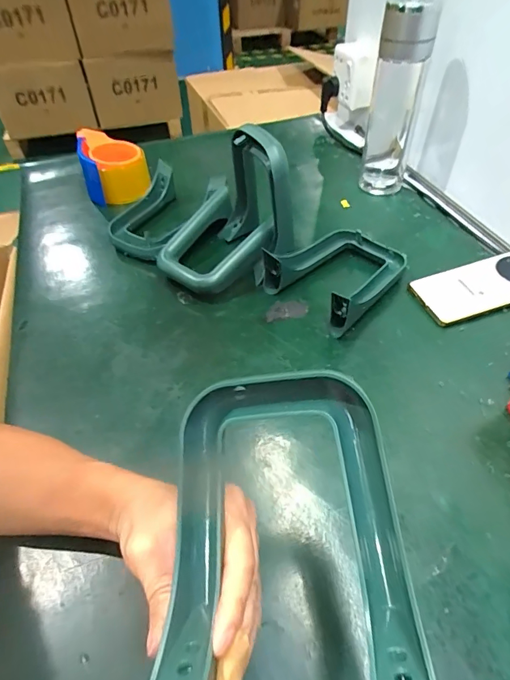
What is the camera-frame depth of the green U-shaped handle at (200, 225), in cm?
53.4
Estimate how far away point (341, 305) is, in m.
0.473
